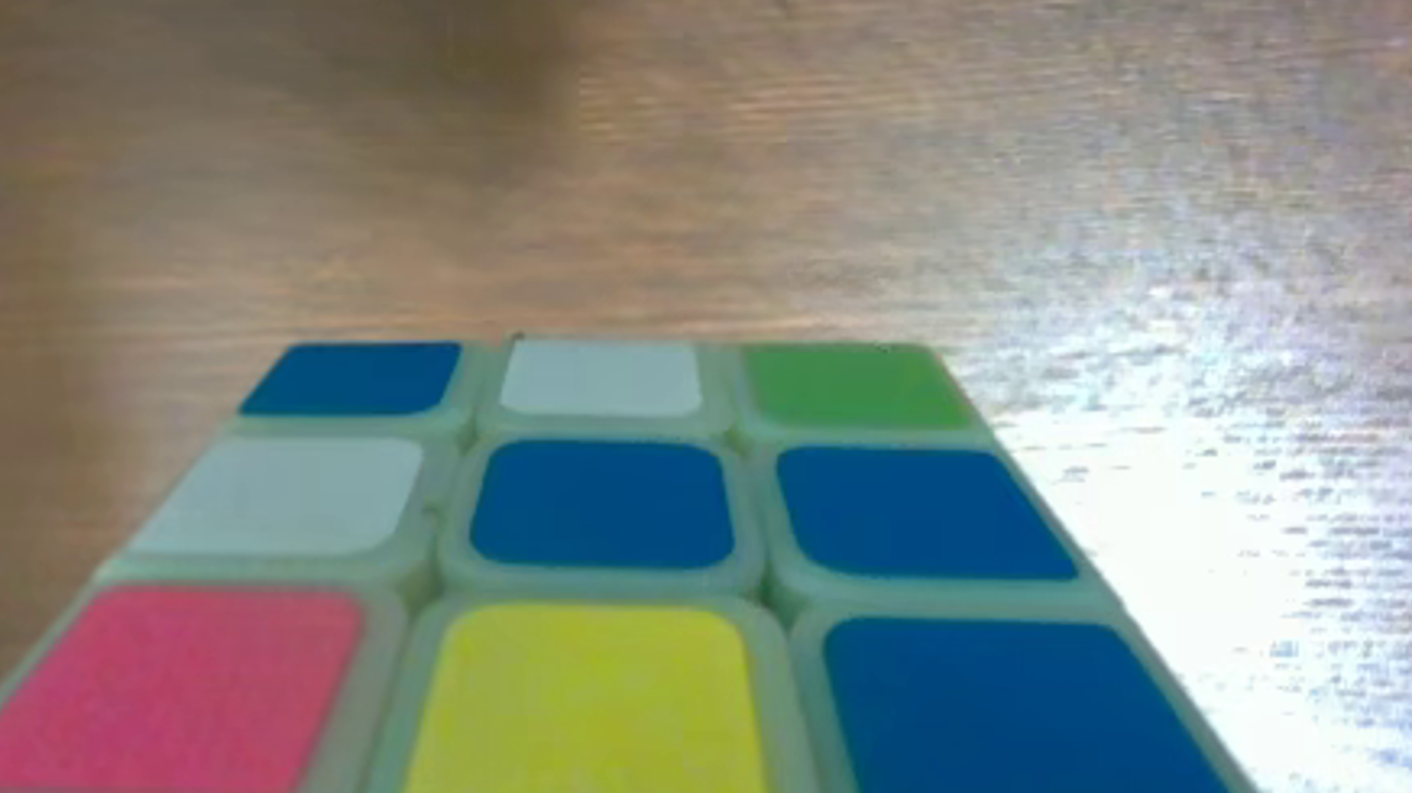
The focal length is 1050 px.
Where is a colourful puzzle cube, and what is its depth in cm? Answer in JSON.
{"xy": [591, 768], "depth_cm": 5.2}
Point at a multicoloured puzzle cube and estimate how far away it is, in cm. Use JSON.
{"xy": [574, 619], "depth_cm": 6.2}
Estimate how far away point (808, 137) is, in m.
0.147
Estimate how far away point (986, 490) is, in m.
0.078
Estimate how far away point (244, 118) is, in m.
0.154
